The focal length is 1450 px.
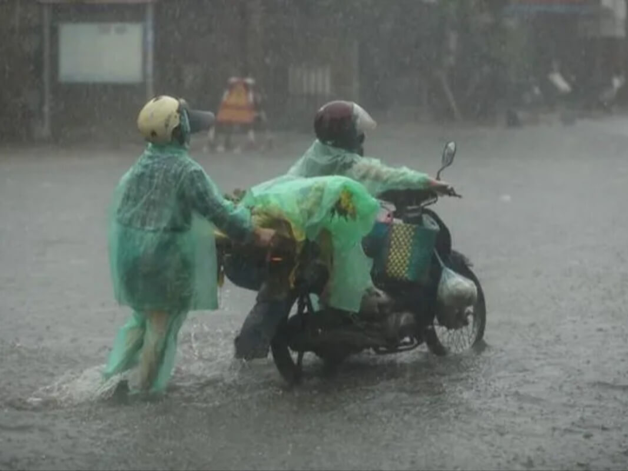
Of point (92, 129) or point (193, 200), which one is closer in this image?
point (193, 200)

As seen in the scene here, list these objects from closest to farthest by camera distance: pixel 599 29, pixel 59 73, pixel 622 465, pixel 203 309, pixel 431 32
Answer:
pixel 622 465
pixel 203 309
pixel 59 73
pixel 431 32
pixel 599 29

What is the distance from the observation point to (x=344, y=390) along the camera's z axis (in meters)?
7.33

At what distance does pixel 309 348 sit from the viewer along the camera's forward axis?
7.37 m

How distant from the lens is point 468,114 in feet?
127

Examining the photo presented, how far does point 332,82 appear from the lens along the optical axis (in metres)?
34.0

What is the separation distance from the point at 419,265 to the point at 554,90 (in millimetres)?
38337

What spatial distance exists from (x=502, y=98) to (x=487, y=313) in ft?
103

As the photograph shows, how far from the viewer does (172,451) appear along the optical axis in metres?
6.14

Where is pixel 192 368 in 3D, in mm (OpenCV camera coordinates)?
(-655, 720, 7836)

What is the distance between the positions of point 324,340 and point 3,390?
1658 mm

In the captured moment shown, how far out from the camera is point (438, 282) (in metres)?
7.79

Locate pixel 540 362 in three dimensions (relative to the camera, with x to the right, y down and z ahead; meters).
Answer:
(1.25, 0.71, 8.02)

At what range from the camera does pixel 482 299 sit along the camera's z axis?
27.5 feet

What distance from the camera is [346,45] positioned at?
34.2 metres

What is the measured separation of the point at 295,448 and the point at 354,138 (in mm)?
2193

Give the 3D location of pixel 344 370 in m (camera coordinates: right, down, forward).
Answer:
(0.16, 0.72, 7.79)

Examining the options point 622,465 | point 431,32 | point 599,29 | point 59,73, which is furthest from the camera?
point 599,29

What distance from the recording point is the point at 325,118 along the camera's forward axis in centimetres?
778

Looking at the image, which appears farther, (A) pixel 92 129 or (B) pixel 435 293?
(A) pixel 92 129

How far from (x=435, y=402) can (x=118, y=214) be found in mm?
1780

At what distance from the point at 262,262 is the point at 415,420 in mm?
1131

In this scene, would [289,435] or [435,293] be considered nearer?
[289,435]
